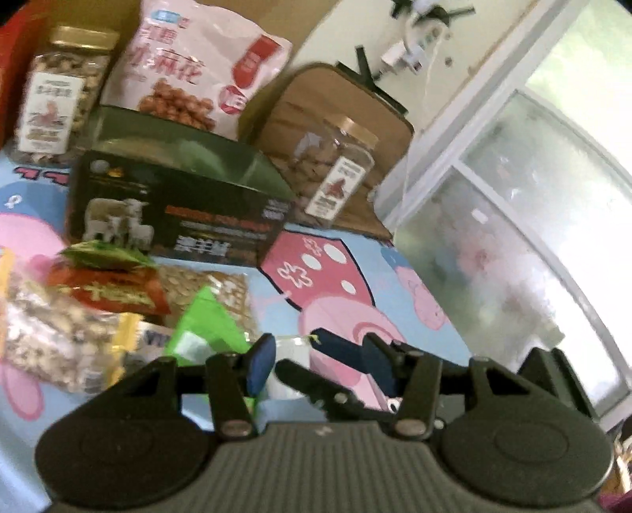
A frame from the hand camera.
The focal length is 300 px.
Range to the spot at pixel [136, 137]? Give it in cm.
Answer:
~23.2 cm.
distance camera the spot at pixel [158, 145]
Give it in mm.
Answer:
~247 mm.
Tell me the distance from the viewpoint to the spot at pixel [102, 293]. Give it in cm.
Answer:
~14.4 cm.
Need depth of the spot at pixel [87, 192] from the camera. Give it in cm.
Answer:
~15.0 cm.
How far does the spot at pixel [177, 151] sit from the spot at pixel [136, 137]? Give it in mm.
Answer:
~49 mm.
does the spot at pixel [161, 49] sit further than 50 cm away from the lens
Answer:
No.
